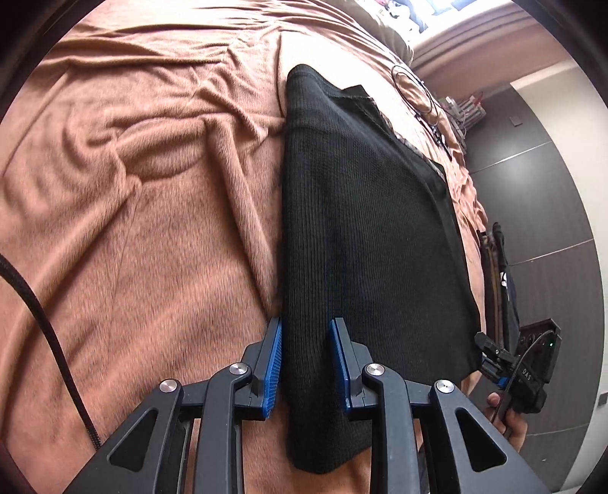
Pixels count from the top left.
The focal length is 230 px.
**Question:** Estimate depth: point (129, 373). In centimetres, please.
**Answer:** I'd estimate 6.7 centimetres.

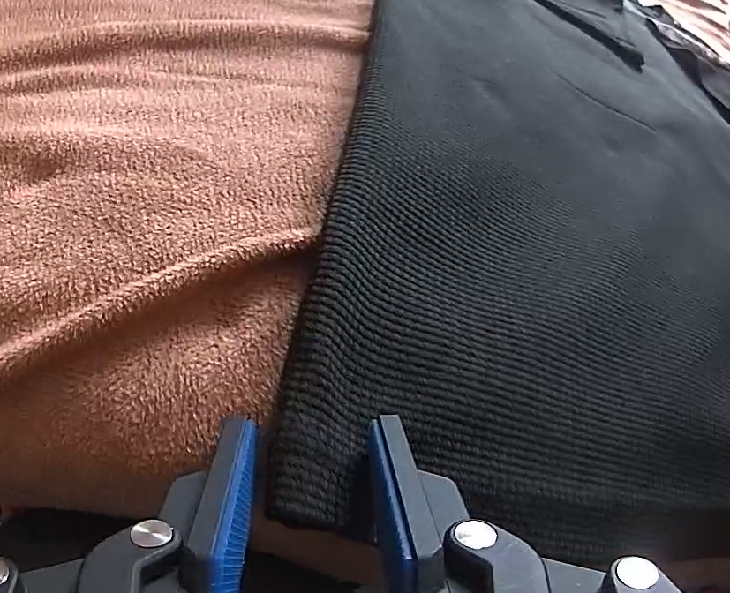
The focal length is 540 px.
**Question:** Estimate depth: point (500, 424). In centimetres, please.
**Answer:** I'd estimate 13.1 centimetres.

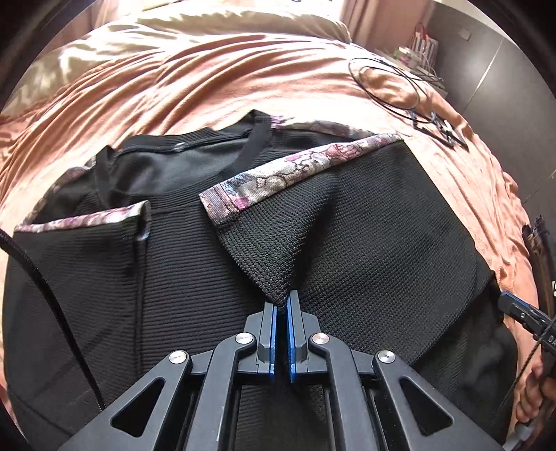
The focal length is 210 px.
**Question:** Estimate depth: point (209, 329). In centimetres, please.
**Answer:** I'd estimate 11.5 centimetres.

